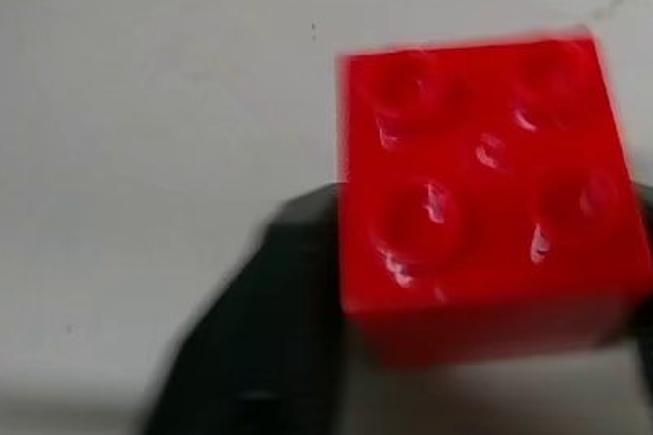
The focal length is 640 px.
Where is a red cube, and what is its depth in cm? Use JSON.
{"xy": [495, 238], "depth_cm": 7.3}
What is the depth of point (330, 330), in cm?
8.5
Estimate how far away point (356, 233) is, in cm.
7.5
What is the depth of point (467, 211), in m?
0.07
